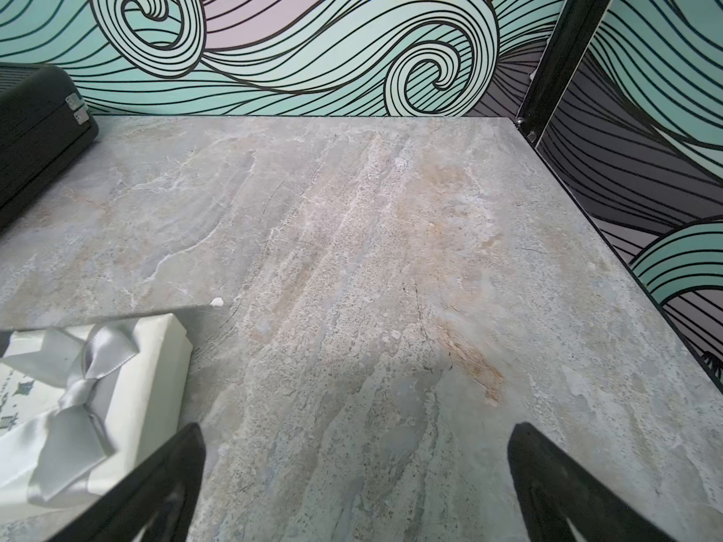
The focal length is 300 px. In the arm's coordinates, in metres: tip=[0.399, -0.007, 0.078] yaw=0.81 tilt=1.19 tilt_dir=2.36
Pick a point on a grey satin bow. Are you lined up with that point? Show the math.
Grey satin bow: at (73, 399)
Where the gripper would land, going straight down: (341, 486)
Gap right in the picture ≈ -0.120 m
Gap up in the picture ≈ 0.022 m
Picture right, in the arm's axes = (cos(yaw), sin(yaw)) = (cos(0.81), sin(0.81)) = (0.689, 0.724)
Picture up, in the arm's axes = (-sin(yaw), cos(yaw)) = (-0.724, 0.689)
Move = gap right × picture right + gap up × picture up = -0.120 × (0.689, 0.724) + 0.022 × (-0.724, 0.689) = (-0.099, -0.072) m
Target = tip + move = (0.399, -0.007) + (-0.099, -0.072) = (0.300, -0.079) m
Length of the move = √((-0.099)² + (-0.072)²) = 0.122 m
Lined up (within 0.02 m)? 0.122 ≥ 0.02, so no
